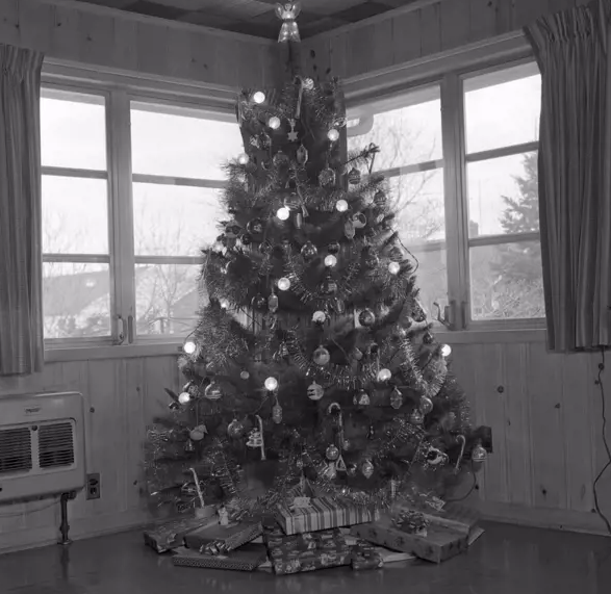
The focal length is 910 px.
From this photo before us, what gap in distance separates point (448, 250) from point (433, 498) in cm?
115

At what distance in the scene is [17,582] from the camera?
10.7 feet

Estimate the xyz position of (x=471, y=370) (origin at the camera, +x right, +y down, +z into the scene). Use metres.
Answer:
(0.75, 0.33, 4.11)

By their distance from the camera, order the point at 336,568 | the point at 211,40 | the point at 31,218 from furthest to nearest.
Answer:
the point at 211,40 > the point at 31,218 > the point at 336,568

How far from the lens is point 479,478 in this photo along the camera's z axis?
4.07 metres

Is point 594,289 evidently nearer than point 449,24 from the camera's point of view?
Yes

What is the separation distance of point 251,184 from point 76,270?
95 centimetres

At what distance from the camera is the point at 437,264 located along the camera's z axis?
4.28m

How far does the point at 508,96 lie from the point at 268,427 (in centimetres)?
180

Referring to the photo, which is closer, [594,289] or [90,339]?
[594,289]

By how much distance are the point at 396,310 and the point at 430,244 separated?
79cm

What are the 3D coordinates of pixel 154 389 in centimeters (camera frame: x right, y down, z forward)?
(-71, 44, 430)

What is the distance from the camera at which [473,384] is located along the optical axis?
4100 millimetres

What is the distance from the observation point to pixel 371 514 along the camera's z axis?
3.57m

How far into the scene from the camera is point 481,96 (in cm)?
411

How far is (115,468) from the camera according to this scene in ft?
13.7

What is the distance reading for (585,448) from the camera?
368 centimetres

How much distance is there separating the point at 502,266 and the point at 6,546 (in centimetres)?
242

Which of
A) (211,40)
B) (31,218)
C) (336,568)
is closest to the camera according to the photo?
(336,568)

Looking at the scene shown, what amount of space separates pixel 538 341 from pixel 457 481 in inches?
30.3

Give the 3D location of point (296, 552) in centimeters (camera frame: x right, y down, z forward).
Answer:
(-3, 92, 326)

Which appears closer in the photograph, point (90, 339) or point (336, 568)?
point (336, 568)

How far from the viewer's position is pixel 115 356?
4155 mm
